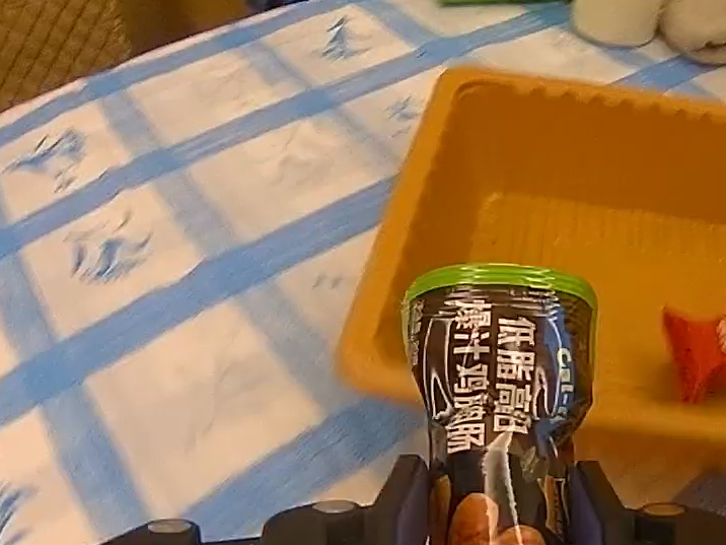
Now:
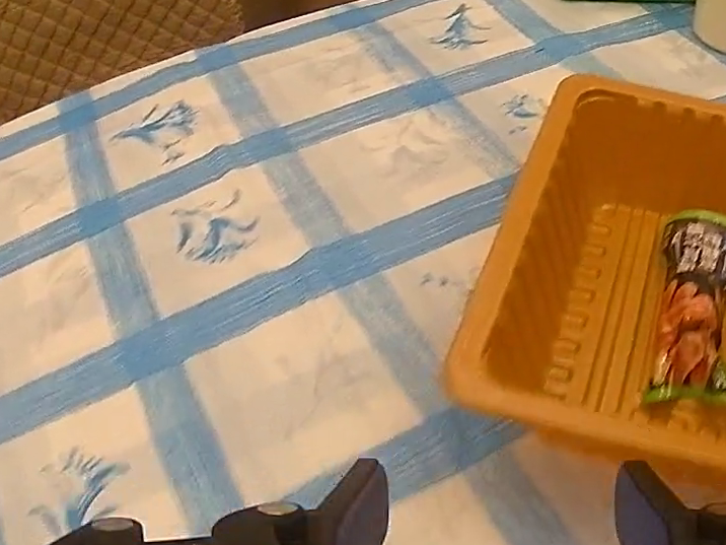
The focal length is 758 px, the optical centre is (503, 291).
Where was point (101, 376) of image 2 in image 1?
[4, 401]
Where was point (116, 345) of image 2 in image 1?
[16, 370]
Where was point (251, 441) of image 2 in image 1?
[156, 453]
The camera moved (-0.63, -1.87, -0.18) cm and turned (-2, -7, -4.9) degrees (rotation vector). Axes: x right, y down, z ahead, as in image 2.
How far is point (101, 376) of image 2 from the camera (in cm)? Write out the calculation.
Match in image 1: (4, 401)
Lens distortion: too large to triangulate
Depth by eye ≈ 33.3 cm
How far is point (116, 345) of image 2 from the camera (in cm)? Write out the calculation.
Match in image 1: (16, 370)
Lens distortion: too large to triangulate
Depth by eye ≈ 34.6 cm
